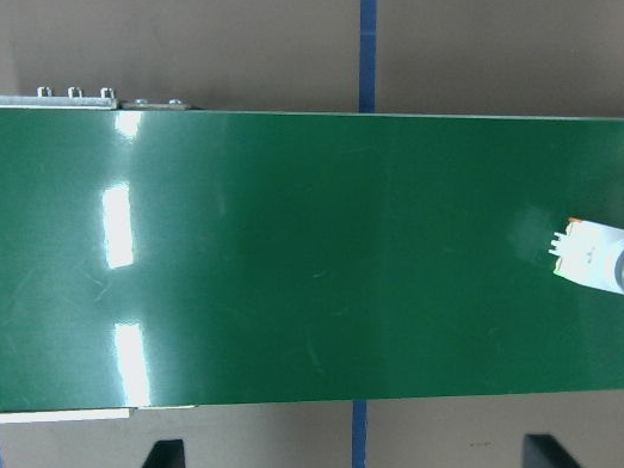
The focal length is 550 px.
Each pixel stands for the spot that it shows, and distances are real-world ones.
how far between the spot at column 16, row 392 and the spot at column 180, row 456

177 millimetres

Let me check the distance from the spot at column 408, row 272 to the spot at column 427, row 197.

40 millimetres

In this picture, how far from the camera is the spot at column 408, row 272?

286 millimetres

The spot at column 180, row 288 — depth?

276 millimetres

Estimate the distance between the camera and the spot at column 494, row 143.

280 millimetres

Relative to the camera, is the spot at column 180, row 456 nearer than the spot at column 63, row 303? Yes or no?

yes

What depth does the camera see the spot at column 16, row 392 at?

273 millimetres

Say the depth of the spot at column 427, row 197.

281 millimetres

